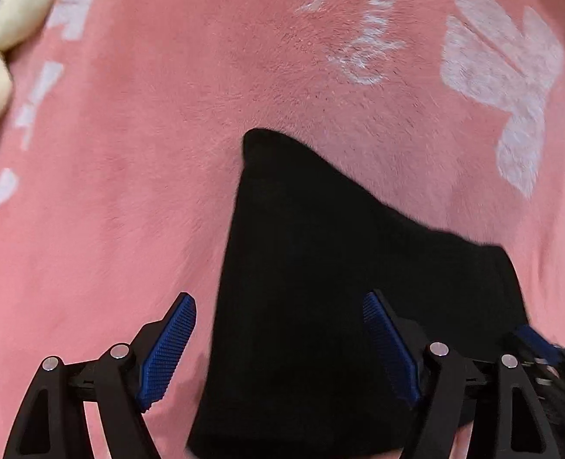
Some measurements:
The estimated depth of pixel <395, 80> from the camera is 21 centimetres.
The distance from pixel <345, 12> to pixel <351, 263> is 23 centimetres.
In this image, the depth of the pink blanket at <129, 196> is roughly 20 centimetres.
